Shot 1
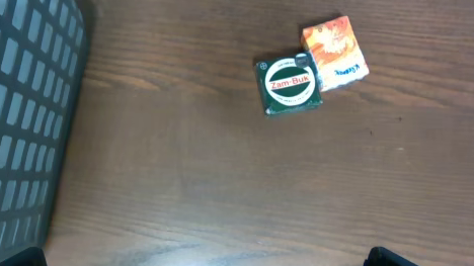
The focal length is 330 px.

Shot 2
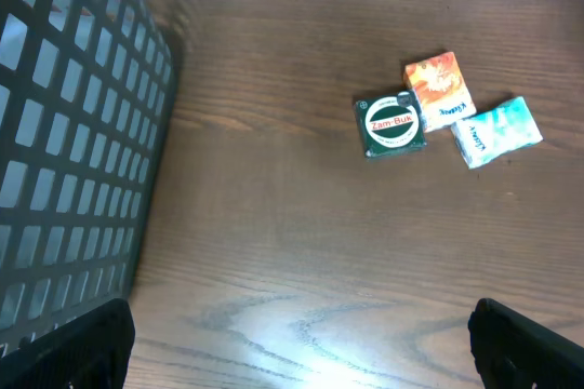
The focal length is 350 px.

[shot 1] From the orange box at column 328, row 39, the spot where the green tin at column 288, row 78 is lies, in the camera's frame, 4.6 cm to the left, 4.4 cm down and 0.1 cm forward.
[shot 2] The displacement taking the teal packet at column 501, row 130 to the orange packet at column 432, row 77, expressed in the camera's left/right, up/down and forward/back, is 6.3 cm to the left, 5.9 cm up and 1.8 cm forward.
